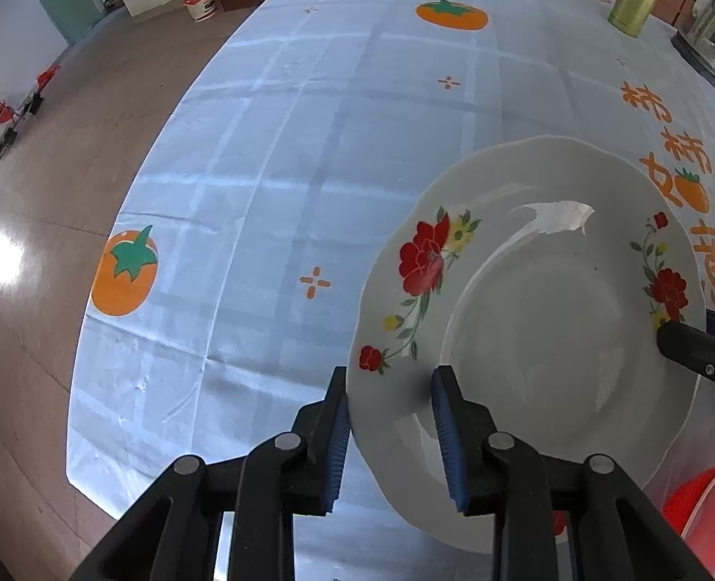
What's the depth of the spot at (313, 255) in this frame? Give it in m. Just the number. 0.224
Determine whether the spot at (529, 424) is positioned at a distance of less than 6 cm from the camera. nope
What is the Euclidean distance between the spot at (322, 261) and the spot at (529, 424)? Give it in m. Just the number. 0.157
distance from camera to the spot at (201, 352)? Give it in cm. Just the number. 21.4
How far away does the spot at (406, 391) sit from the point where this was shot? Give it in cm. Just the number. 11.3
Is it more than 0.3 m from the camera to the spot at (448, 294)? nope
